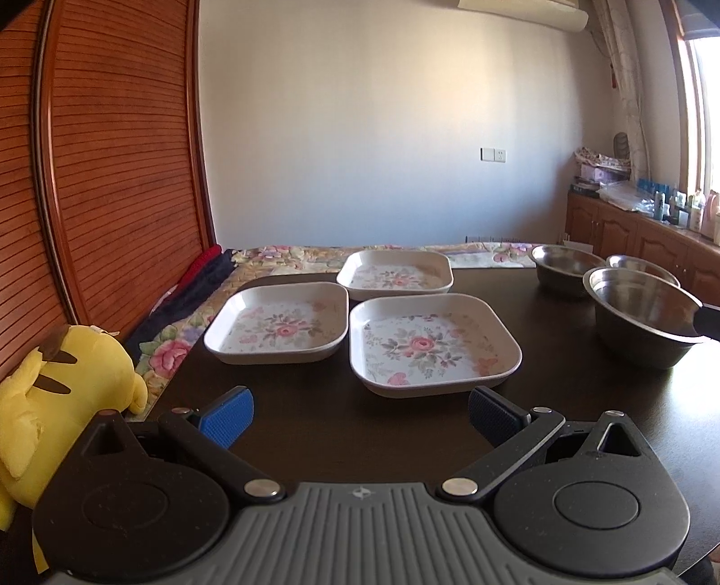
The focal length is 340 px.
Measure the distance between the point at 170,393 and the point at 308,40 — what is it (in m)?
2.279

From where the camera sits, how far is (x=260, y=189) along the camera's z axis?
2.102 metres

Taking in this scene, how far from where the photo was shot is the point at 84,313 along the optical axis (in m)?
0.598

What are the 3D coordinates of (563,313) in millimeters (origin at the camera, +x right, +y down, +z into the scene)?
(252, 2, 370)

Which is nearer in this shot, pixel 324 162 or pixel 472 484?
pixel 472 484

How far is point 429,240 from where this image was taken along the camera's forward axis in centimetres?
221.5

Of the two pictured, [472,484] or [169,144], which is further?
[169,144]

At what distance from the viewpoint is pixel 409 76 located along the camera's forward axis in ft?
5.660

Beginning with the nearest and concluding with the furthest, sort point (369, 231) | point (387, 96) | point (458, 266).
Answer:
point (458, 266), point (387, 96), point (369, 231)

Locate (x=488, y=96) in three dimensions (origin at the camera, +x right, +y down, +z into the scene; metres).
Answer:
(0.813, -1.403, 1.734)

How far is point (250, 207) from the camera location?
85.01 inches

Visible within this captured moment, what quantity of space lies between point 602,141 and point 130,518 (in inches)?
109.22

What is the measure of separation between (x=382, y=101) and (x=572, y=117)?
1.340 m

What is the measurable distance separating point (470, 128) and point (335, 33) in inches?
43.18

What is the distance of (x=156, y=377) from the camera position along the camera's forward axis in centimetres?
63.0

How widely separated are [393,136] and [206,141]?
50.65 inches

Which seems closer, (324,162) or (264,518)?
(264,518)

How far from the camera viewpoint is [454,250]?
1414 mm

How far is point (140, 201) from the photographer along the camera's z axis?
31.69 inches

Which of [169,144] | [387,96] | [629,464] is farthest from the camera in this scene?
[387,96]

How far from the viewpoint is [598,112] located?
5.364ft

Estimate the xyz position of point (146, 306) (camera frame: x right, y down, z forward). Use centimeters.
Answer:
(-65.9, -1.7, 86.7)

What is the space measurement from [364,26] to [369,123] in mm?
716
